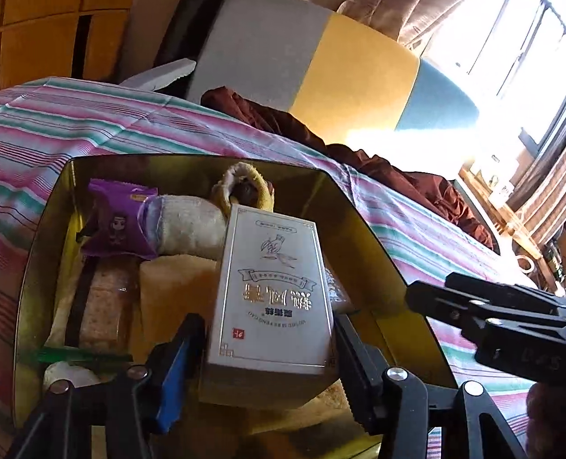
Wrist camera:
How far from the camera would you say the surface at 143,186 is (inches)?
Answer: 9.0
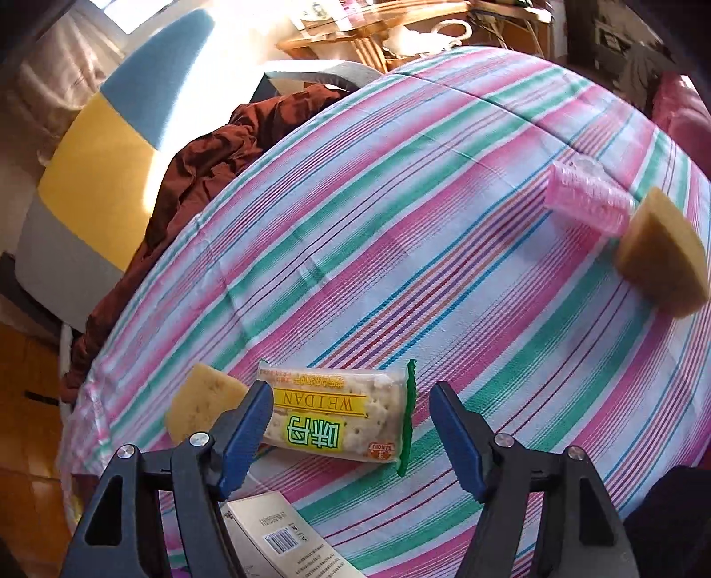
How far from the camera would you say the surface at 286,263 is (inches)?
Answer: 8.4
